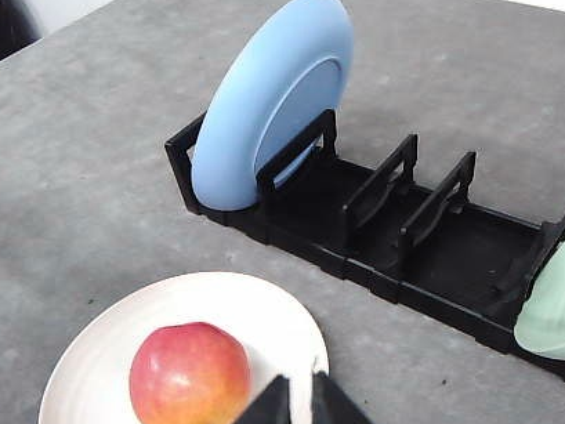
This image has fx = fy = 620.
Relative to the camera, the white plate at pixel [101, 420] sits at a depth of 43.5 centimeters.
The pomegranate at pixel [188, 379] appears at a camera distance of 37.6 centimeters.
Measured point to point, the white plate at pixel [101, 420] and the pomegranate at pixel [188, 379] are 10.2 centimeters apart.
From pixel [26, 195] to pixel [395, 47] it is 45.3 centimeters.
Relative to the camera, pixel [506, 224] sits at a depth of 50.6 centimeters.
